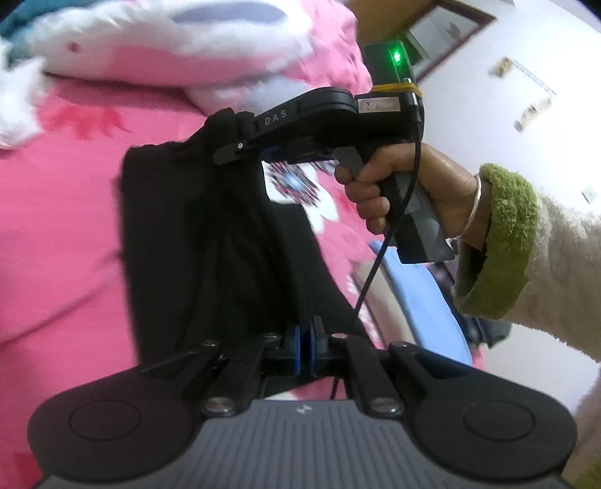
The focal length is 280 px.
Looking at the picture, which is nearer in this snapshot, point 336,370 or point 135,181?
point 336,370

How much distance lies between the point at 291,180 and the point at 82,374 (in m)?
0.42

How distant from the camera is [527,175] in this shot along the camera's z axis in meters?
1.26

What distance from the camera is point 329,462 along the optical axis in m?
0.04

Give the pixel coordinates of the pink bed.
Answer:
(63, 210)

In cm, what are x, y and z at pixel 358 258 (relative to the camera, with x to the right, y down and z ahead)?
(9.4, 0.5, 46.1)

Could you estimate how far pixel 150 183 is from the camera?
24.1 cm

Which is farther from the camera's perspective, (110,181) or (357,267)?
(357,267)

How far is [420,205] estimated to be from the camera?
202mm

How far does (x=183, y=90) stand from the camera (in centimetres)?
40.9

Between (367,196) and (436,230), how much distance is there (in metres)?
0.06

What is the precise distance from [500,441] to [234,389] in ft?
0.22

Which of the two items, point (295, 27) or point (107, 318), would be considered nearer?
point (107, 318)

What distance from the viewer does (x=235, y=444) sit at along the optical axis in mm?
46

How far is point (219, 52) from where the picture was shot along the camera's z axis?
0.34m

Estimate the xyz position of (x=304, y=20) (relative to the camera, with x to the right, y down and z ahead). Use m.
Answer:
(0.004, -0.427, 0.373)

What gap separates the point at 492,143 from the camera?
4.730ft
